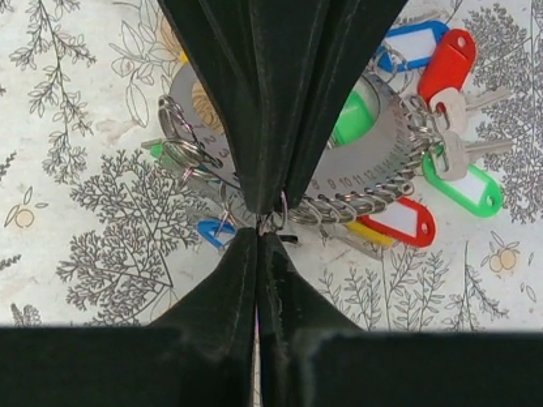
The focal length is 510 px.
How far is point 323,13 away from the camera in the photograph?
10.3 centimetres

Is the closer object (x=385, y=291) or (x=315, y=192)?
(x=315, y=192)

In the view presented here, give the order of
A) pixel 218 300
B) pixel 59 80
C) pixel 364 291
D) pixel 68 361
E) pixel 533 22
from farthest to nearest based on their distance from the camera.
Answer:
pixel 533 22, pixel 364 291, pixel 59 80, pixel 218 300, pixel 68 361

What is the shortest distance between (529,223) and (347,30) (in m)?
0.206

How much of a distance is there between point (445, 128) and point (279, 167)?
0.517 ft

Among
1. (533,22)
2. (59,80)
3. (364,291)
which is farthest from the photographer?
(533,22)

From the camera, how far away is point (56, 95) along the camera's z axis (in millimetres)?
216

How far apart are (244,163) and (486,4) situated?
20.7cm

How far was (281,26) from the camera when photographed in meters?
0.101

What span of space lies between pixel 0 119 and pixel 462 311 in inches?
9.06

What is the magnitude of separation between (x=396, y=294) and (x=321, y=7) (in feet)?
0.573

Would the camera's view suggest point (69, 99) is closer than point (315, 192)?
No

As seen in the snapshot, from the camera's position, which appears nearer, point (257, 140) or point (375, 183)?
point (257, 140)

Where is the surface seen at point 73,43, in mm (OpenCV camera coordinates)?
(-87, -71, 220)

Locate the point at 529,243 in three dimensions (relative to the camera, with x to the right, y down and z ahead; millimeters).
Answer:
(134, 21, 268)

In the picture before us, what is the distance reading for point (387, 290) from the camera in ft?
0.806

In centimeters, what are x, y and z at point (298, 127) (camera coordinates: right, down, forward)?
(0.7, -1.9, 12.5)

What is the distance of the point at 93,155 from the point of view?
0.218 m

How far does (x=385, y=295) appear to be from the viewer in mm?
245

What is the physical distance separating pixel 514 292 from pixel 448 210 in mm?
55

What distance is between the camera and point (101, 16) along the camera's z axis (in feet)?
0.735

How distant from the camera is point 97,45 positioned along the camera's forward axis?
22.2 centimetres

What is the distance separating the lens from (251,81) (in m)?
0.125
